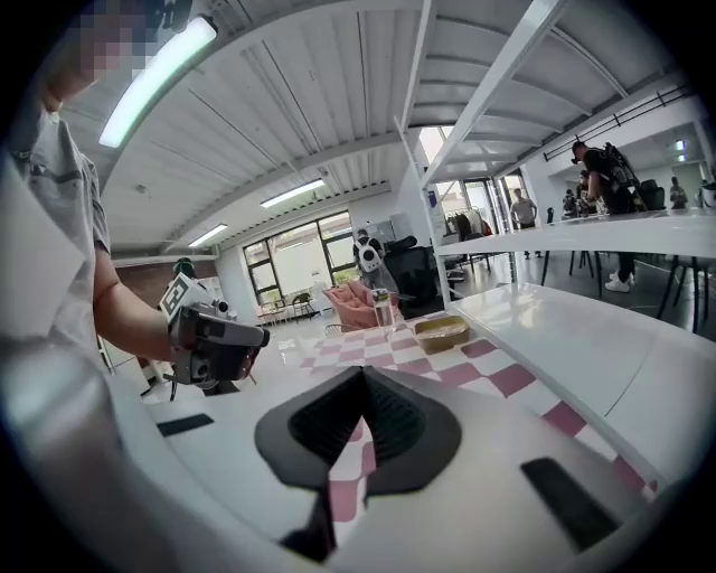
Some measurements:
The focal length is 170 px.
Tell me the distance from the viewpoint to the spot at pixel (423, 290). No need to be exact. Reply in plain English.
The depth is 168 centimeters.
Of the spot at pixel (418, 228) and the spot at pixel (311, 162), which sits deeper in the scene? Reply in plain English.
Farther: the spot at pixel (418, 228)
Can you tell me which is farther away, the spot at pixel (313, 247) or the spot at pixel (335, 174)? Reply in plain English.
That would be the spot at pixel (313, 247).
